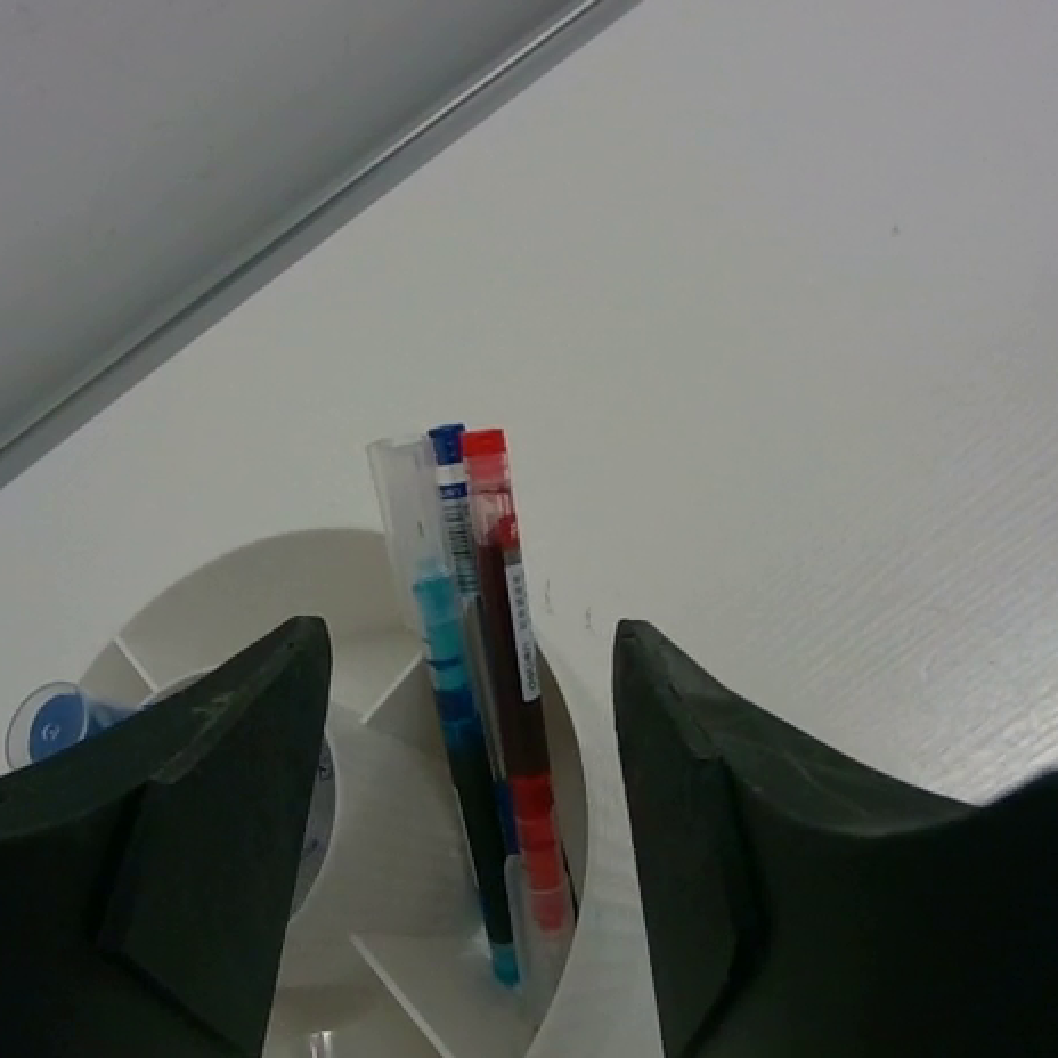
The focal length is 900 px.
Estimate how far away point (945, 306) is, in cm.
29.4
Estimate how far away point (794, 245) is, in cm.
32.3
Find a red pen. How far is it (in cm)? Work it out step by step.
Position in the image: (511, 655)
Edges: (479, 432), (554, 940)
Size in pixels = sqrt((554 - 479)^2 + (940 - 432)^2) = 514 px
Physical size: about 10.8 cm
Depth = focal length * physical size / size in pixels = 900 * 10.8 / 514 = 18.9 cm
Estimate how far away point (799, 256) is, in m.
0.320
